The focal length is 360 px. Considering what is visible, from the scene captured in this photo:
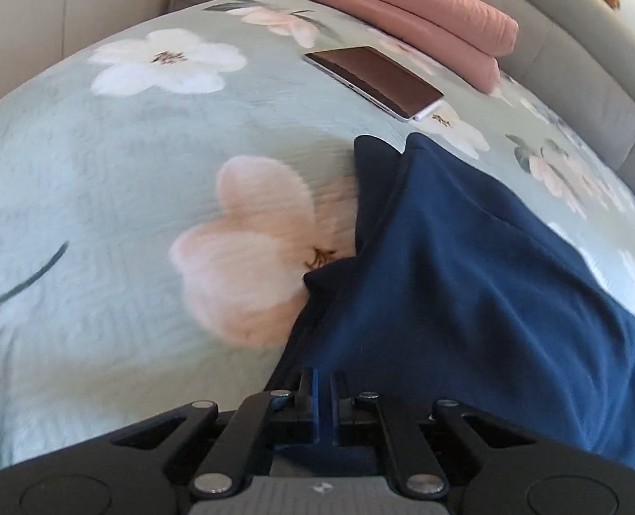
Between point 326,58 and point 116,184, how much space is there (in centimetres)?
38.4

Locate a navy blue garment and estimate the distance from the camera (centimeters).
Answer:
(478, 286), 23.4 centimeters

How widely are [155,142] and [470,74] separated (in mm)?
798

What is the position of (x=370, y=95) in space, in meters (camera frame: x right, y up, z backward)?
(0.069, 0.216, -0.446)

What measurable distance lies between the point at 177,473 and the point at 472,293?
21.5 cm

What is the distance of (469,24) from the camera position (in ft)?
2.27

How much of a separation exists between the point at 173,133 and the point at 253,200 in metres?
0.10

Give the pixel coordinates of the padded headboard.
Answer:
(589, 44)

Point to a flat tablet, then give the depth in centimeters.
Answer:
(374, 80), 49.5 centimeters

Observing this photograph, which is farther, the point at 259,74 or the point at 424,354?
the point at 259,74

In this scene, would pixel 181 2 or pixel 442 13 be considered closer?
pixel 442 13

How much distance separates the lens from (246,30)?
1.527 feet

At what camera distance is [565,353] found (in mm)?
233

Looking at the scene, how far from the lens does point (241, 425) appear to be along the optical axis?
80 millimetres

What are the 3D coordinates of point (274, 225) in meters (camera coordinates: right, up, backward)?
(-0.031, 0.023, -0.260)

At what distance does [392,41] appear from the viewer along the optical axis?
0.71 metres

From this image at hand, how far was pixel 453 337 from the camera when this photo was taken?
0.21 m

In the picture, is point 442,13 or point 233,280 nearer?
point 233,280

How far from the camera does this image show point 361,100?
1.431 feet

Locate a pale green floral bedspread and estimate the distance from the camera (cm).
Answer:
(105,165), 23.7 cm

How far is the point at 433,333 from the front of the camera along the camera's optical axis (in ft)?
0.70
